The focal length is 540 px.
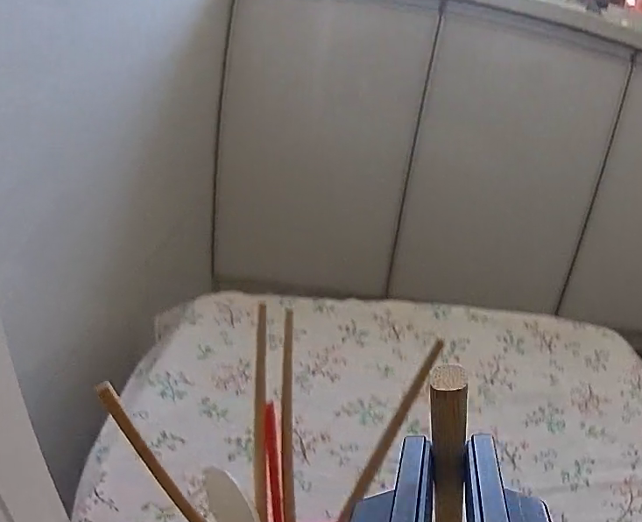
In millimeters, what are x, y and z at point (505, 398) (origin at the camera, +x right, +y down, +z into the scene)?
(202, 152, 559)

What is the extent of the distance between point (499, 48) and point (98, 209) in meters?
0.764

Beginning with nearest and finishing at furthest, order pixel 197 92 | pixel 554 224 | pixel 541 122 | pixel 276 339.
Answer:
1. pixel 276 339
2. pixel 197 92
3. pixel 541 122
4. pixel 554 224

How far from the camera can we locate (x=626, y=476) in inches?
17.75

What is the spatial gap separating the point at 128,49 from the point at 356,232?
65.4 cm

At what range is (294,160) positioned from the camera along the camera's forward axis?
1.096 meters

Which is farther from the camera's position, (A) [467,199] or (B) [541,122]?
(A) [467,199]

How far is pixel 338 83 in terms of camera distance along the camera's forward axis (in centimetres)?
101.9

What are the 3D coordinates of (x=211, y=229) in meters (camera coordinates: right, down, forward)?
(-0.241, -0.069, 1.170)

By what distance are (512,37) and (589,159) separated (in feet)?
1.003

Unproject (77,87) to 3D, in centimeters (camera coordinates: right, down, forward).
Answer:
(-27.3, -18.9, 52.8)

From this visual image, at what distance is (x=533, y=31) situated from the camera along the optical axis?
924 millimetres

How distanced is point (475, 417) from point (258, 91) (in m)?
0.775

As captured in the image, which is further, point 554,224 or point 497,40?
point 554,224

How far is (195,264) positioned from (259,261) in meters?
0.167

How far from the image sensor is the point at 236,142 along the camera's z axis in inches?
43.15

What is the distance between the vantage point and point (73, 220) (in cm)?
57.8

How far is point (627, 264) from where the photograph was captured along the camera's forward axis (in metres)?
1.099

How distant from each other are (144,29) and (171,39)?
103 mm

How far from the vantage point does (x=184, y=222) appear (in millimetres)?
989

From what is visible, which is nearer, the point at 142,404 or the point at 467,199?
the point at 142,404

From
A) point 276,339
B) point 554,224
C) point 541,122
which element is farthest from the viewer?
point 554,224

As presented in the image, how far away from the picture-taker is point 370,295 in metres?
1.206
